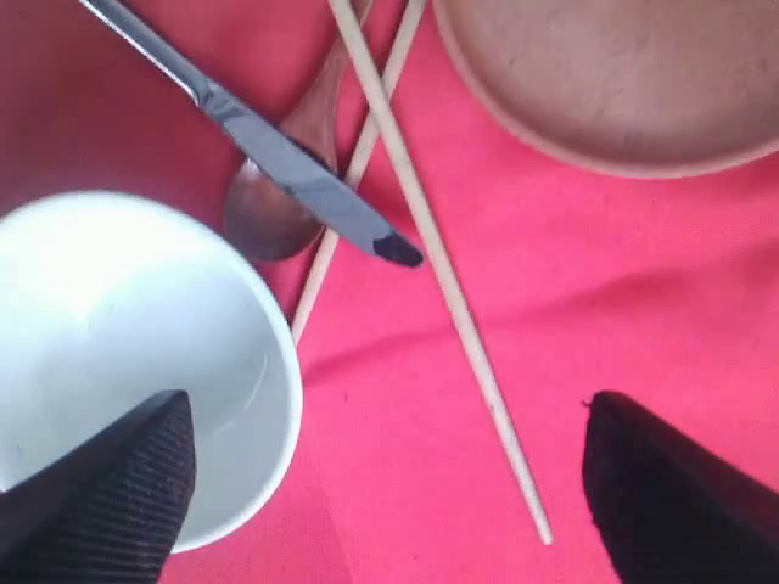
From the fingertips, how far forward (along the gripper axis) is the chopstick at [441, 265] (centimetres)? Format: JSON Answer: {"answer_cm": 11.3}
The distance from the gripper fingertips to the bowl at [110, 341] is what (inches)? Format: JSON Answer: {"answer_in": 6.5}
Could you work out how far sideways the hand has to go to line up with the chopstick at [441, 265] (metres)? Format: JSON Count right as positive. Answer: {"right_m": 0.022}
